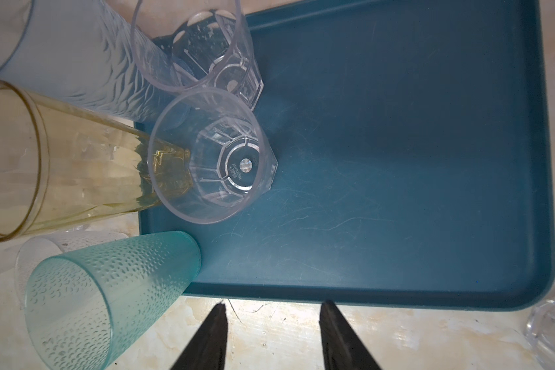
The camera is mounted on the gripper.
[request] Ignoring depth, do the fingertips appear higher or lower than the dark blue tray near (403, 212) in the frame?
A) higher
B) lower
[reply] B) lower
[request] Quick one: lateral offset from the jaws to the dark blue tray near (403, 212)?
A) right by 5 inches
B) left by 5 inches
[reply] A) right by 5 inches
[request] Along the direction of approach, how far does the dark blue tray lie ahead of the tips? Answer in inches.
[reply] 4 inches.
